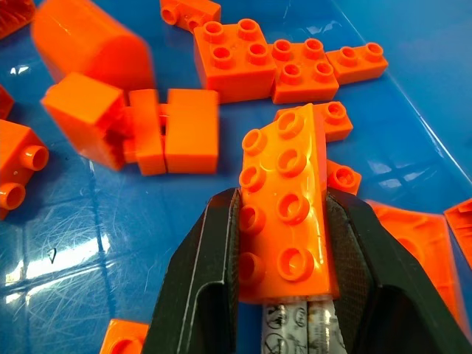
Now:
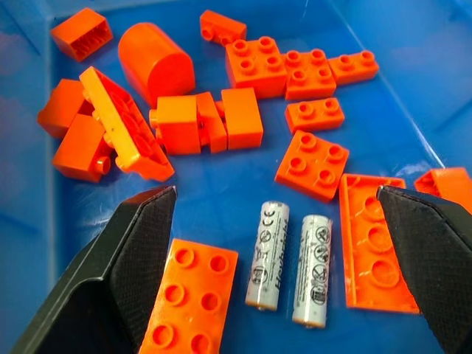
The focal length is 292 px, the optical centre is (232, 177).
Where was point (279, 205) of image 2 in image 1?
hidden
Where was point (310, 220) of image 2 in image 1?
hidden
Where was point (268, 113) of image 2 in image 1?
[252, 121]
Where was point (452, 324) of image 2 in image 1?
on the gripper
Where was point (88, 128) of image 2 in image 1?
out of view
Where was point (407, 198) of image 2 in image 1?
on the gripper
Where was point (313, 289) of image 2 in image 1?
out of view
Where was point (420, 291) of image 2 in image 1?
on the gripper
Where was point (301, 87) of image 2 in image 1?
[294, 86]
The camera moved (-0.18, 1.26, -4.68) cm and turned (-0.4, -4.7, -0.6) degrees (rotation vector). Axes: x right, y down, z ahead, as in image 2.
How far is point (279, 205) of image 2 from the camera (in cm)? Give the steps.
In image 1: hidden, so can't triangulate
Depth by eye: about 14.6 cm
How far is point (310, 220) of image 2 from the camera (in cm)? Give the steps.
In image 1: hidden, so can't triangulate
Depth by eye: about 14.3 cm
